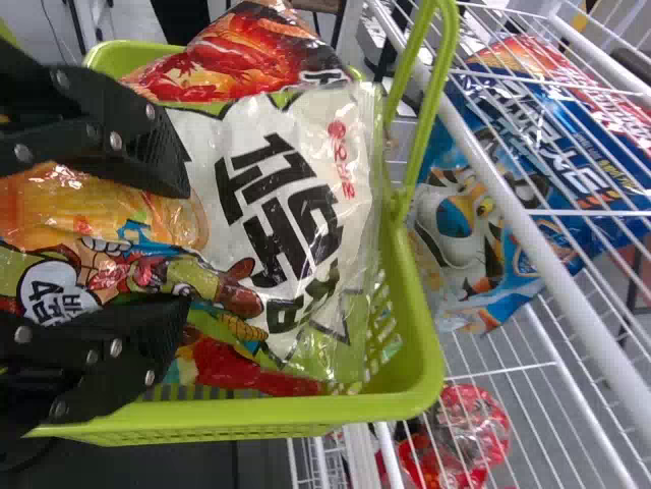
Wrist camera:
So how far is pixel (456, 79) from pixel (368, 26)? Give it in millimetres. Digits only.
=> 2703
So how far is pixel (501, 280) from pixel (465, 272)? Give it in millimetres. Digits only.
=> 40
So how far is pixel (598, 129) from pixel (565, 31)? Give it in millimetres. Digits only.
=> 170
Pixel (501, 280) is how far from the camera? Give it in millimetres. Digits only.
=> 403
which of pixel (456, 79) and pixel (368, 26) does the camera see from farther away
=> pixel (368, 26)
